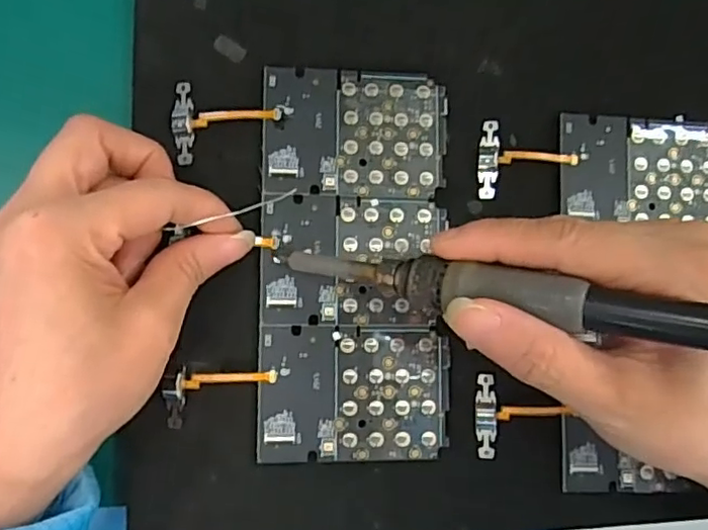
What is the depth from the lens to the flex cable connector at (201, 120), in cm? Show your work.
Opposite edges: (170, 116), (282, 116)
Actual span parallel to the image plane: about 4.8 cm
Span in the image = 282 - 170 = 112 px
Focal length: about 620 px
Depth = focal length * actual span / span in the image = 620 * 4.8 / 112 = 26.6 cm
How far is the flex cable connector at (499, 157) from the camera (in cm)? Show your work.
Opposite edges: (477, 159), (580, 159)
Actual span parallel to the image plane: about 4.7 cm
Span in the image = 580 - 477 = 103 px
Depth = focal length * actual span / span in the image = 620 * 4.7 / 103 = 28.3 cm
